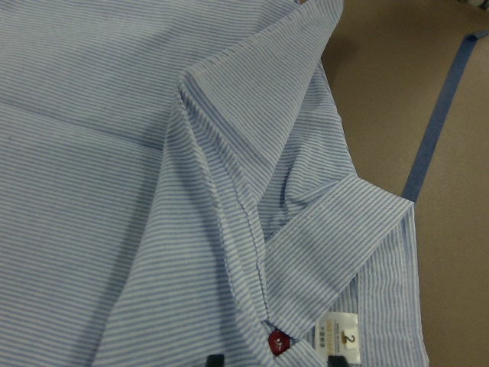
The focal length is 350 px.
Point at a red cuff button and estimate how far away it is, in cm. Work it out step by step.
Pixel: (279, 340)
Edge pixels: (272, 332), (284, 350)
Span in the image = √((284 − 272)² + (350 − 332)²) = 22 px
Actual span ≈ 1.1 cm
Distance from the camera = focal length × actual span / span in the image = 350 × 1.1 / 22 = 17.5 cm
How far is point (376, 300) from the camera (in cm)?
20.6
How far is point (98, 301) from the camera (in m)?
0.194
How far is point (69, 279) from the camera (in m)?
0.197
